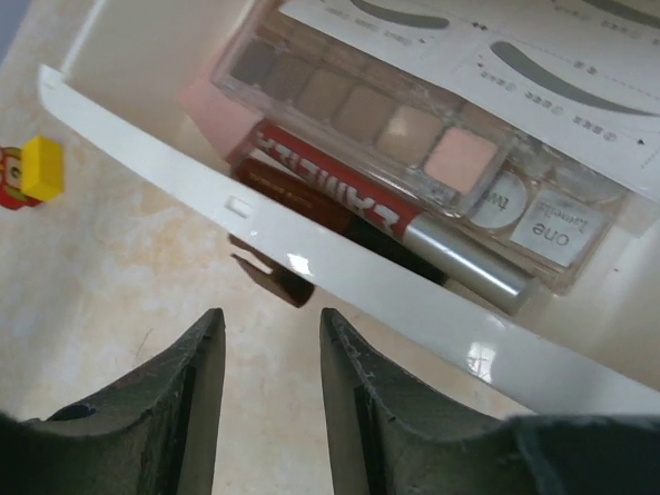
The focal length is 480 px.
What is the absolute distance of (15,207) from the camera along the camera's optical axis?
0.402m

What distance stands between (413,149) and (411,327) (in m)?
0.079

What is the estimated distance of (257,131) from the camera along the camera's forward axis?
8.16 inches

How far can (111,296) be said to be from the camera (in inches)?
13.99

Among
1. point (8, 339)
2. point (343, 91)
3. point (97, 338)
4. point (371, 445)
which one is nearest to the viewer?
point (371, 445)

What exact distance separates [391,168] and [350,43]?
5.0 centimetres

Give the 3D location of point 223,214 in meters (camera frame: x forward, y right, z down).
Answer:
(0.138, -0.031, -0.010)

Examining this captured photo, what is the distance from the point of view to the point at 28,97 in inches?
18.63

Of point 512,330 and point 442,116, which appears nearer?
point 512,330

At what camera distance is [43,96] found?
0.192 metres

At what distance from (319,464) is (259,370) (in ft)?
0.209

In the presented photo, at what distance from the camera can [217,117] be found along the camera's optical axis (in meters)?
0.220

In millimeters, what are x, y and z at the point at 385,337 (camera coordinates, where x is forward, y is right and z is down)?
(264, 30, 49)

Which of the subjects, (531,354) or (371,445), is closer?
(371,445)

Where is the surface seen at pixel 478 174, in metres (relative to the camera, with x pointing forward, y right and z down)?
(0.157, 0.046, -0.023)

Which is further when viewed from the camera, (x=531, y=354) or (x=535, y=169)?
(x=535, y=169)

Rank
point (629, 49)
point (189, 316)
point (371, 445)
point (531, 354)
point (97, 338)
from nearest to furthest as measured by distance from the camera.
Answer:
point (371, 445), point (531, 354), point (629, 49), point (189, 316), point (97, 338)

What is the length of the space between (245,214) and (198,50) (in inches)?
5.28

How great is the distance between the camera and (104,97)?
20.3 cm

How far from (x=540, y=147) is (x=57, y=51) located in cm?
50.2

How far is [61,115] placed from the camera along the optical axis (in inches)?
7.21

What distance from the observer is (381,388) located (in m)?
0.086

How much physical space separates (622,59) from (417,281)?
93mm
